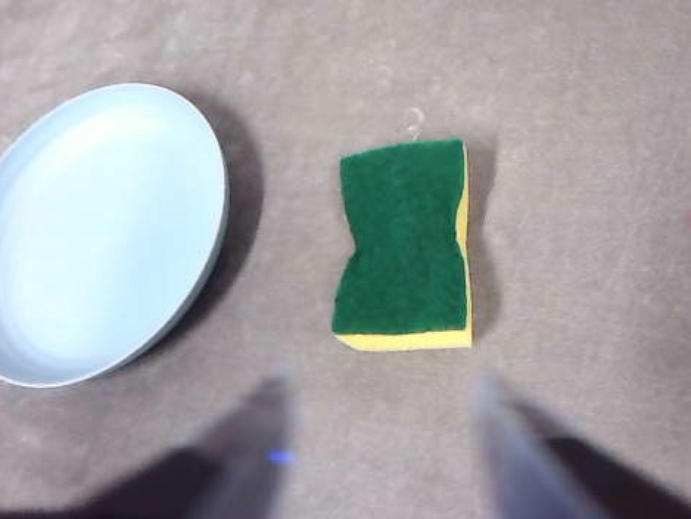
What horizontal direction in the frame should the plate at x=92, y=233 be shifted so that it lines up with the gripper? right
relative to the sponge at x=404, y=245, is the plate at x=92, y=233 left or right in the picture? left
Would moving the gripper ahead by 60 cm carry its fingertips past the plate at x=92, y=233? (Y/N) Y
After a forward step of 32 cm, would the gripper's fingertips sit short of the sponge at x=404, y=245? (Y/N) N
